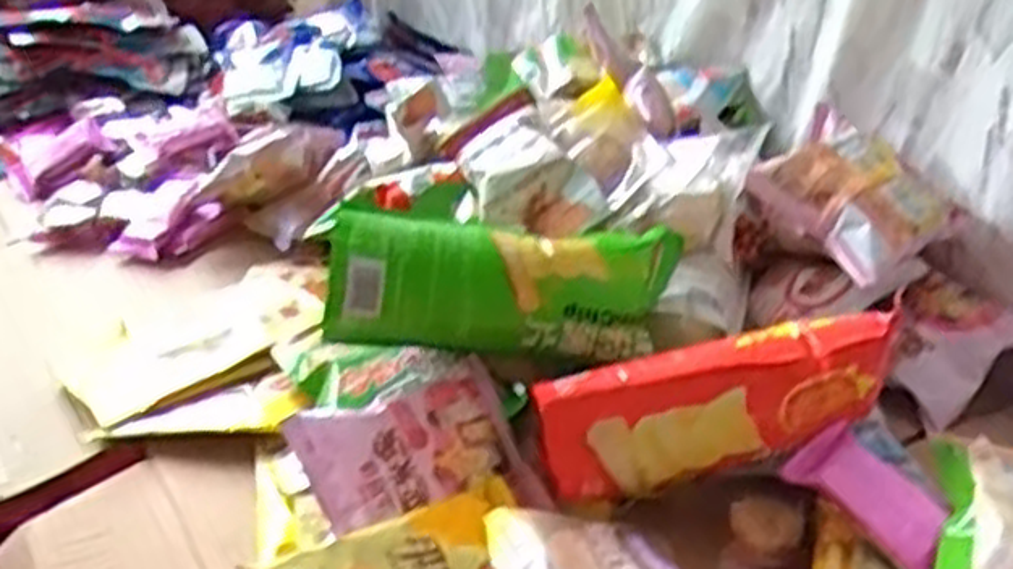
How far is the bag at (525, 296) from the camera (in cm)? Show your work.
Edges: (327, 271), (665, 289)
True span ≈ 19.8 cm
Span in pixels = √((665 − 327)² + (289 − 271)²) = 338 px
Focal length ≈ 1080 px
Depth = focal length × true span / span in pixels = 1080 × 19.8 / 338 = 63.3 cm
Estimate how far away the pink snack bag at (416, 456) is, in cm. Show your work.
Edges: (312, 493), (511, 427)
True span ≈ 11.6 cm
Span in pixels = √((511 − 312)² + (493 − 427)²) = 210 px
Depth = focal length × true span / span in pixels = 1080 × 11.6 / 210 = 59.7 cm
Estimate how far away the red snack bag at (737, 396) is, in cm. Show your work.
Edges: (540, 451), (889, 366)
True span ≈ 19.6 cm
Span in pixels = √((889 − 540)² + (451 − 366)²) = 359 px
Depth = focal length × true span / span in pixels = 1080 × 19.6 / 359 = 59.0 cm
